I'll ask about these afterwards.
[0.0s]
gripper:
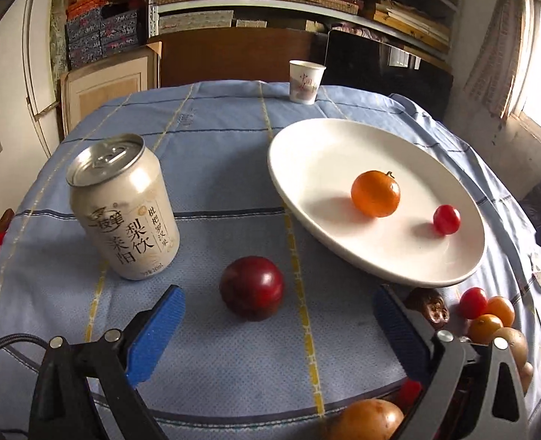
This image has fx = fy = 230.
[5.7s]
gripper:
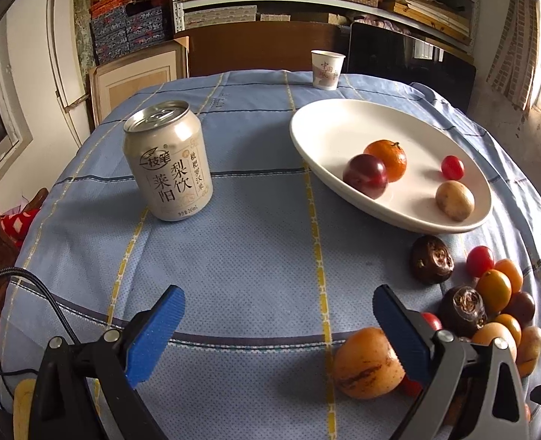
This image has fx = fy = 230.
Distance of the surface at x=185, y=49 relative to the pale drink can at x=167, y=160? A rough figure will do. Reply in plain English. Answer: Around 1201mm, point to point.
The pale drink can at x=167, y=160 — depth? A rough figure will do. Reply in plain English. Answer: That's 145mm.
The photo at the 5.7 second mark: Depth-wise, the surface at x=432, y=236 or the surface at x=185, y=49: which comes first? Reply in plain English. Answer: The surface at x=432, y=236 is the nearer one.
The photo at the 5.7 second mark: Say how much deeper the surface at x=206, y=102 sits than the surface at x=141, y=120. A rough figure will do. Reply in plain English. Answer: Something like 233mm.
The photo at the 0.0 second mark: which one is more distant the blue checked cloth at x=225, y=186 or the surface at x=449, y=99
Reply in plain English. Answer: The surface at x=449, y=99.
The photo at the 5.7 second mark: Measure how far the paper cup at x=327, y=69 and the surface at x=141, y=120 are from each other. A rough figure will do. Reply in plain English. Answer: I get 405mm.
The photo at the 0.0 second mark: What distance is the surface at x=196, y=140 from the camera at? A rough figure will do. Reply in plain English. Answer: The surface at x=196, y=140 sits about 289mm away.
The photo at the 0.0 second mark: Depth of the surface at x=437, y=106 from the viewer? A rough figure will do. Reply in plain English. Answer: It's about 1141mm away.
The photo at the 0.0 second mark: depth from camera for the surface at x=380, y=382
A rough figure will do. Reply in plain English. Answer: About 113mm.
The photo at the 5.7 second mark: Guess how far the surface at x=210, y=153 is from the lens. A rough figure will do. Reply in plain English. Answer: Close to 261mm.
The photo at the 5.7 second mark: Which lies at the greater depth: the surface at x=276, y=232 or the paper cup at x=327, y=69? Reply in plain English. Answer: the paper cup at x=327, y=69
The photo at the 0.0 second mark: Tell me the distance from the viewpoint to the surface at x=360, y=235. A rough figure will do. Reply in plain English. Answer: 189mm, roughly.
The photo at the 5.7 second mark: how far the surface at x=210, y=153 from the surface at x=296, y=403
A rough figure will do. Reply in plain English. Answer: Approximately 259mm.
